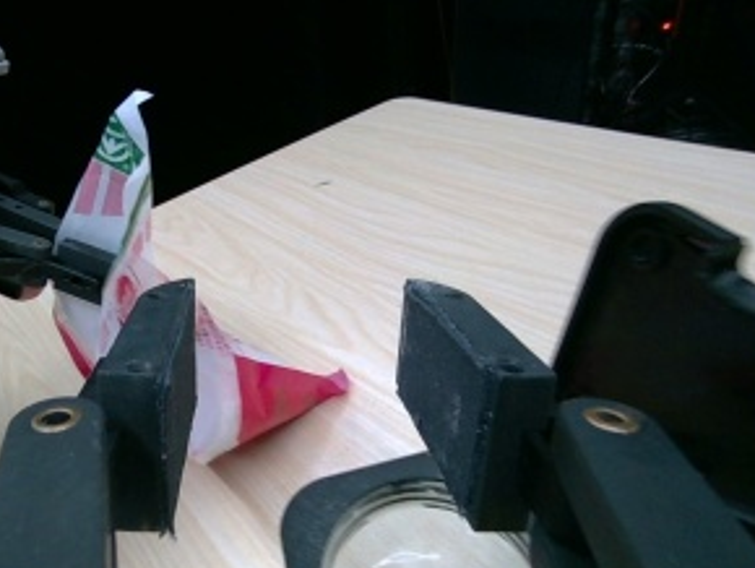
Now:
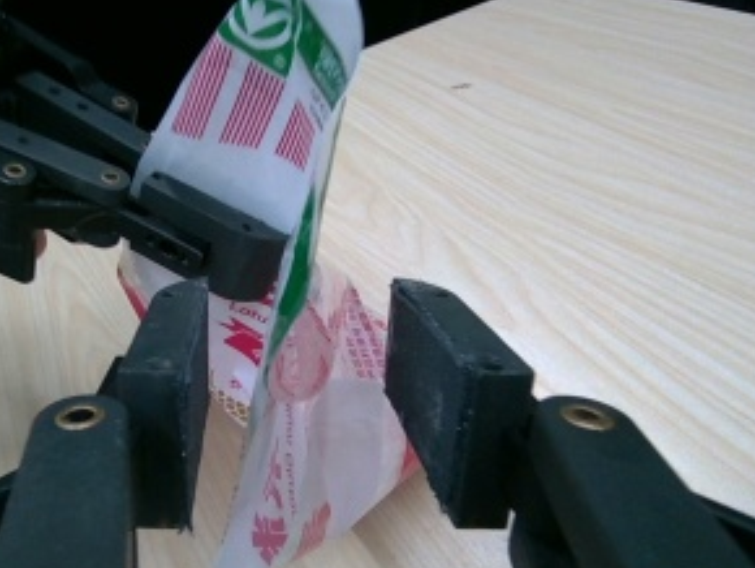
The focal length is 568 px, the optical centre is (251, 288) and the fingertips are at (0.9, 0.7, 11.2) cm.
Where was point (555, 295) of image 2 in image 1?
[383, 324]
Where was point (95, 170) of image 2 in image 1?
[29, 239]
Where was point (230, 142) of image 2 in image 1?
[107, 214]
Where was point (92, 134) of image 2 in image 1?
[26, 221]
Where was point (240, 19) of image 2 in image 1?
[104, 148]
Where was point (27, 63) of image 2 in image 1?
out of view
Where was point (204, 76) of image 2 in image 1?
[89, 180]
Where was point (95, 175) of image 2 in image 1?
[29, 242]
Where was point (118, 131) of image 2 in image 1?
[42, 218]
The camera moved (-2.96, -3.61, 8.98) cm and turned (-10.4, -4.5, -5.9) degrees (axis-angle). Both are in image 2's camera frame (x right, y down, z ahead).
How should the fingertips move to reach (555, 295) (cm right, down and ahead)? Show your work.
Same point in image 1: (383, 324)
Lens distortion: small
Without the rotation = (383, 324) rotated by (10.4, 4.5, 5.9) degrees = (432, 236)
Parallax in x = 432 - 555 = -123 px
Pixels from centre = 432 - 251 = 181 px
Depth = (focal length × move right - pixels from centre × move ahead) / parallax = (568 × (-2.96) - 181 × 8.98) / (-123) = (-1681.28 - 1625.38) / (-123) = -3306.66 / (-123) = 26.9 cm
Right of the camera = (x - centre x) × depth / focal length = (555 - 251) × 26.9 / 568 = 14.4 cm
Down from the camera = (y - centre y) × depth / focal length = (295 - 288) × 26.9 / 568 = 0.3 cm
Offset = (right, down, depth) - fingertips = (14.4, 0.3, 26.9) - (0.9, 0.7, 11.2) = (13.5, -0.4, 15.7) cm
If I closed now, would that point be between the fingertips? no
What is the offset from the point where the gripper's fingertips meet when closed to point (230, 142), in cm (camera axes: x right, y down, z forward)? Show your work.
Same point in image 1: (107, 214)
Lens distortion: small
Without the rotation = (107, 214) rotated by (10.4, 4.5, 5.9) degrees = (162, 95)
Parallax in x = 162 - 230 = -68 px
Pixels from centre = 162 - 251 = -89 px
Depth = (focal length × move right - pixels from centre × move ahead) / parallax = (568 × (-2.96) - (-89) × 8.98) / (-68) = (-1681.28 - (-799.22)) / (-68) = -882.06 / (-68) = 13.0 cm
Right of the camera = (x - centre x) × depth / focal length = (230 - 251) × 13.0 / 568 = -0.5 cm
Down from the camera = (y - centre y) × depth / focal length = (142 - 288) × 13.0 / 568 = -3.3 cm
Offset = (right, down, depth) - fingertips = (-0.5, -3.3, 13.0) - (0.9, 0.7, 11.2) = (-1.4, -4.0, 1.8) cm
If I closed now, would that point be between the fingertips? no
